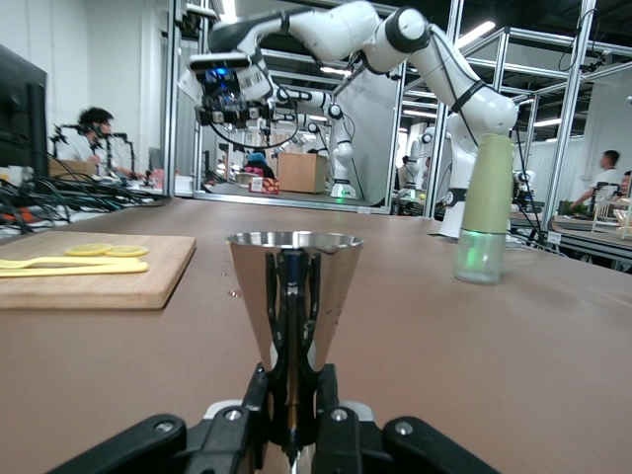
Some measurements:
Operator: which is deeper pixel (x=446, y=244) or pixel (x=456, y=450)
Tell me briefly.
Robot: pixel (x=446, y=244)
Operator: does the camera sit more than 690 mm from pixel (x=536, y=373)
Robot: no
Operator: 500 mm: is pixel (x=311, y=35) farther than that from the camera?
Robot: yes
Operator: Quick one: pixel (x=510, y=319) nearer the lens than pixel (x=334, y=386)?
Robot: no
